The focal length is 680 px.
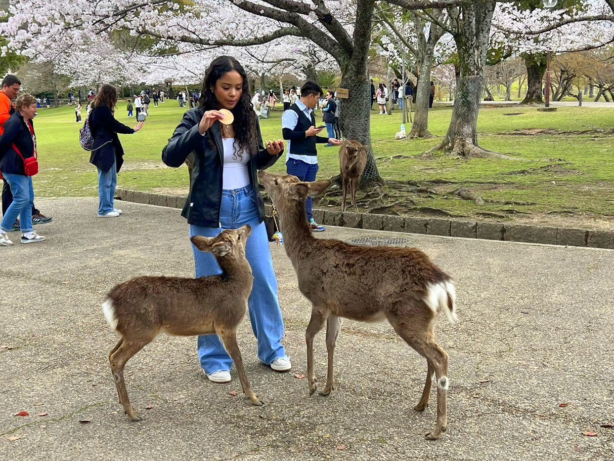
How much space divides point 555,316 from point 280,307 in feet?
7.72

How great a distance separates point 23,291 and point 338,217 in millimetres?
4781

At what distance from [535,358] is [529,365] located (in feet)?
0.45

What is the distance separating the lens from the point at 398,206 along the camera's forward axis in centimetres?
1046

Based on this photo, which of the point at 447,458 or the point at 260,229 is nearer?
the point at 447,458

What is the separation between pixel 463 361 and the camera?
4837 millimetres

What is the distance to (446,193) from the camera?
1146cm

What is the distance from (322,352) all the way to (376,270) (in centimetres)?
131

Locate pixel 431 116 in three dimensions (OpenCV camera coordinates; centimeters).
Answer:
(625, -571, 3448)

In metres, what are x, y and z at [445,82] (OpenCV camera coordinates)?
(11.93, -12.76, 59.16)

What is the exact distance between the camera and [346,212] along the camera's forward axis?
10.3 meters

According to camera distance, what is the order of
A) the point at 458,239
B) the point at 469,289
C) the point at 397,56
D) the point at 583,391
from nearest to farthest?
the point at 583,391, the point at 469,289, the point at 458,239, the point at 397,56

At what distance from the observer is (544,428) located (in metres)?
3.80

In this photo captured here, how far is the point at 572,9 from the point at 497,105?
833 centimetres

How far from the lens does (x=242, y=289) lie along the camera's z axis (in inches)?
168

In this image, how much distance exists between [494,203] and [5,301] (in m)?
7.10

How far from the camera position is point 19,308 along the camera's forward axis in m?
6.32

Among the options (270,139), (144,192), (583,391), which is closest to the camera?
(583,391)

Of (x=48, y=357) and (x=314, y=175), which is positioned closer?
(x=48, y=357)

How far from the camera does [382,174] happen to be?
1427 centimetres

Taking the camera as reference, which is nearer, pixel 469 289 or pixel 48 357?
pixel 48 357

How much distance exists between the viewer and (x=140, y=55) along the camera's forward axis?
148 ft

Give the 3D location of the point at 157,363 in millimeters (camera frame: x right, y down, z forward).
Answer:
(-1093, 968, 4963)
